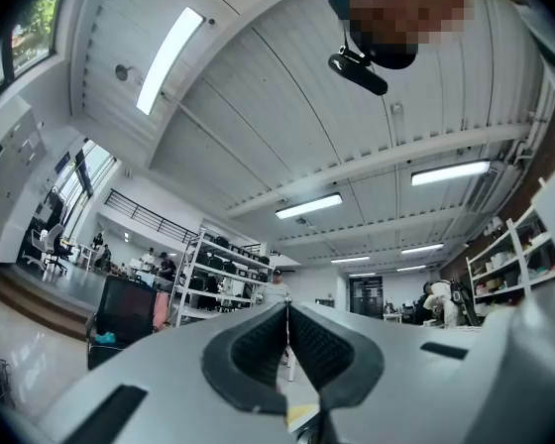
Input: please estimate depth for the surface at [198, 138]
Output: 1.9 m
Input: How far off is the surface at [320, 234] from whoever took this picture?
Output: 3.8 m
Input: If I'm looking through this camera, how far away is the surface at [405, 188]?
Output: 2.0 m
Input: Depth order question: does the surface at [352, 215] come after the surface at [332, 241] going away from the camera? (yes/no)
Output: no
